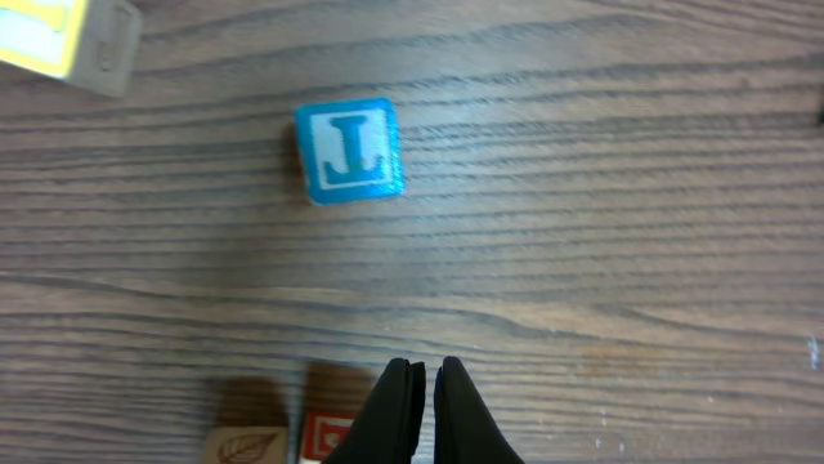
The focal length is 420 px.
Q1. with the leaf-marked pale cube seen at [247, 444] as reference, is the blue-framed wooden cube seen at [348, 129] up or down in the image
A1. up

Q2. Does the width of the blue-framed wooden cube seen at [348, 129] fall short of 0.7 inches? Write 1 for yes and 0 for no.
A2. 0

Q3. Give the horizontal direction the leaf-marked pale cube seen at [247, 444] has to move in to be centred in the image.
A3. right

